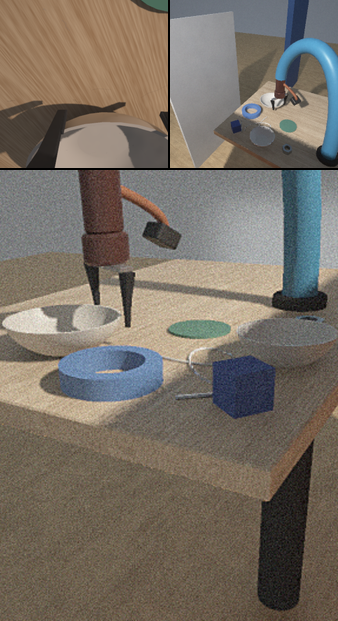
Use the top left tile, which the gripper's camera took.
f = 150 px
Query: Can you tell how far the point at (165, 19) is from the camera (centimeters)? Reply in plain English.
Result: The distance between the lens and the point at (165, 19) is 10.6 cm.
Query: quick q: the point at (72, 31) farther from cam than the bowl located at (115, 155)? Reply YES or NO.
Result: NO
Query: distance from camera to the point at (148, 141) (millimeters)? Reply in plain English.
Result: Seen from the camera, the point at (148, 141) lies at a depth of 168 mm.
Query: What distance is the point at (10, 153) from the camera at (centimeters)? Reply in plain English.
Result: From the lens, the point at (10, 153) is about 21.0 cm away.
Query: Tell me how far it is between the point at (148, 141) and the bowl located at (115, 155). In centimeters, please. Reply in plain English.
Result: The distance separating the point at (148, 141) and the bowl located at (115, 155) is roughly 5.0 cm.
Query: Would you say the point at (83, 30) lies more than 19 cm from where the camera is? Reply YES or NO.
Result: NO
